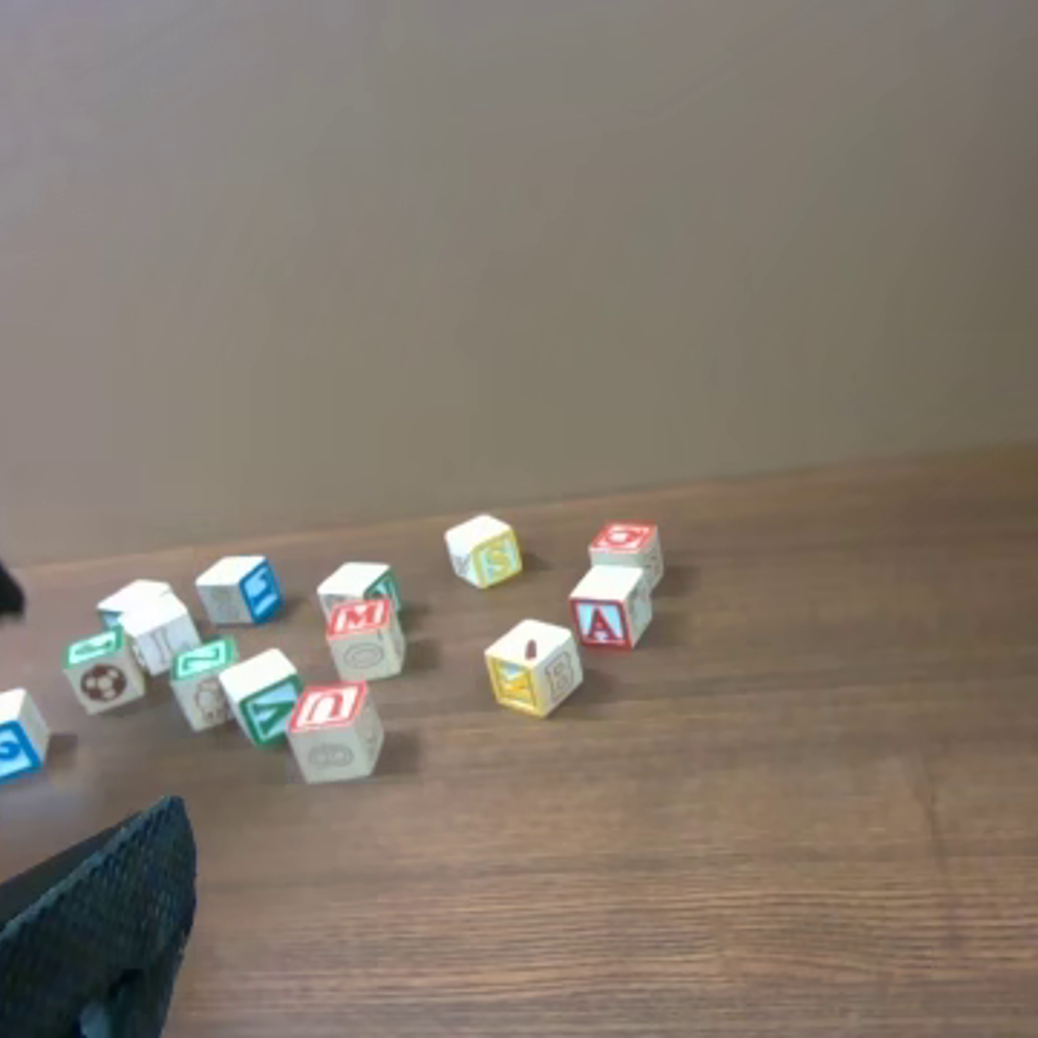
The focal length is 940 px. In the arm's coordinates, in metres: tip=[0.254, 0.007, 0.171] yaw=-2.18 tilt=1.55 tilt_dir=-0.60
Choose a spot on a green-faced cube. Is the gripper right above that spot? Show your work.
Green-faced cube: at (260, 681)
Where the gripper would land: below the image
Error right in the image ≈ -0.206 m
Error up in the image ≈ 0.283 m
Image right, in the arm's axes = (cos(yaw), sin(yaw)) = (cos(-2.18), sin(-2.18)) = (-0.572, -0.820)
Image up, in the arm's axes = (-sin(yaw), cos(yaw)) = (0.820, -0.572)
Move = error right × image right + error up × image up = -0.206 × (-0.572, -0.820) + 0.283 × (0.820, -0.572) = (0.350, 0.007) m
Goal = tip + move = (0.254, 0.007) + (0.350, 0.007) = (0.604, 0.014) m
Distance to move = √(0.350² + 0.007²) = 0.350 m
Lined up (within 0.02 m)? 0.350 ≥ 0.02, so no
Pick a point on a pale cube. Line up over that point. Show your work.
Pale cube: at (534, 673)
Where the gripper would land: below the image
Error right in the image ≈ -0.077 m
Error up in the image ≈ 0.272 m
Image right, in the arm's axes = (cos(yaw), sin(yaw)) = (cos(-2.18), sin(-2.18)) = (-0.572, -0.820)
Image up, in the arm's axes = (-sin(yaw), cos(yaw)) = (0.820, -0.572)
Move = error right × image right + error up × image up = -0.077 × (-0.572, -0.820) + 0.272 × (0.820, -0.572) = (0.267, -0.092) m
Goal = tip + move = (0.254, 0.007) + (0.267, -0.092) = (0.521, -0.085) m
Distance to move = √(0.267² + (-0.092)²) = 0.282 m
Lined up to begin with (within 0.02 m)? 0.282 ≥ 0.02, so no
